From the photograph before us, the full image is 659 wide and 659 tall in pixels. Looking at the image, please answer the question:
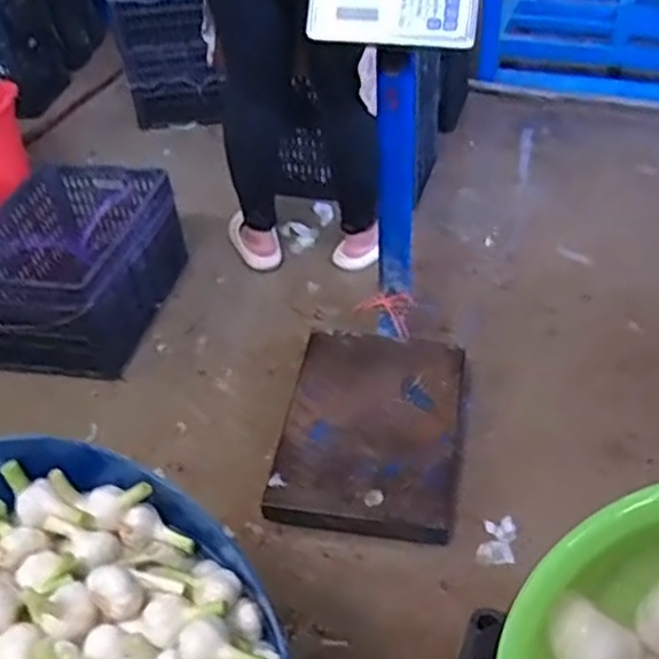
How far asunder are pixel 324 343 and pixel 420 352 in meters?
0.179

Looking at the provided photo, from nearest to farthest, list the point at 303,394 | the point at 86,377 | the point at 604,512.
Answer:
the point at 604,512 < the point at 303,394 < the point at 86,377

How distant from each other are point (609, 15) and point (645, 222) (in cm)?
79.9

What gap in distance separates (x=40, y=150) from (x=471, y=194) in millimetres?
1322

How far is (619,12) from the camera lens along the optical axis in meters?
2.135

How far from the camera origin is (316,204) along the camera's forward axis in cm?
188.3

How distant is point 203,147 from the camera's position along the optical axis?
2128 millimetres

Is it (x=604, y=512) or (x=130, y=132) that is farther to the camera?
(x=130, y=132)

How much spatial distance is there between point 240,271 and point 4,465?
99.2 centimetres

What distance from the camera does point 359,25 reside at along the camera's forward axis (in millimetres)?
1097

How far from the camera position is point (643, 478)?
3.944 feet

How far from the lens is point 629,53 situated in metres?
2.075

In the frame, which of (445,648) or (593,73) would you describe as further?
(593,73)

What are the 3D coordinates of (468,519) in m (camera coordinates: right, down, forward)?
(0.220, 0.302, 1.141)

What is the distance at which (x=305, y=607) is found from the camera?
1075mm

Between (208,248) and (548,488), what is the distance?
0.982 metres

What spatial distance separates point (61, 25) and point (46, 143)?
1.854ft

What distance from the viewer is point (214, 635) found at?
2.010ft

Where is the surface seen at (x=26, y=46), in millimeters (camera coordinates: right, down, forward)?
(-948, -886, 2462)

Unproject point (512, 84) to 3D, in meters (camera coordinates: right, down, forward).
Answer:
(0.531, -0.704, 2.154)

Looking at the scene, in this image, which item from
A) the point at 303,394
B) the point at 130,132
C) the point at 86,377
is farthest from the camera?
the point at 130,132

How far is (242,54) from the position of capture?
158.2 cm

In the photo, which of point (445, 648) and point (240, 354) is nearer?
point (445, 648)
